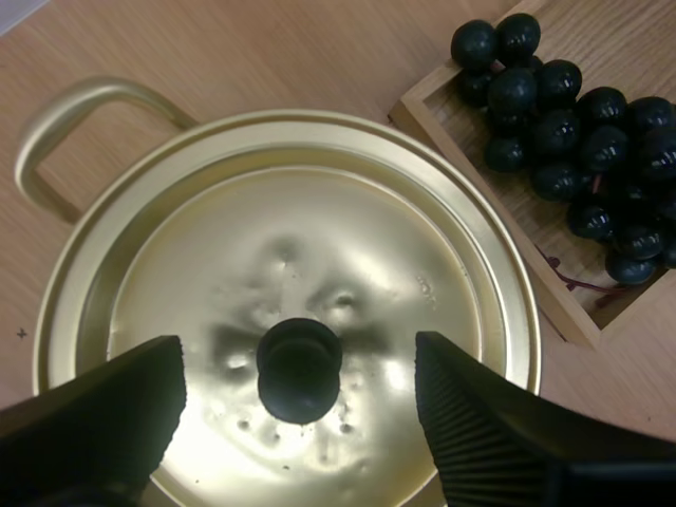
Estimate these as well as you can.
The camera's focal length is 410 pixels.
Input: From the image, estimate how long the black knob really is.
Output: Around 3.3 centimeters long.
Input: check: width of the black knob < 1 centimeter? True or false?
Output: false
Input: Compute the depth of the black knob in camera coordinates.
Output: The black knob sits about 11.3 centimeters away.
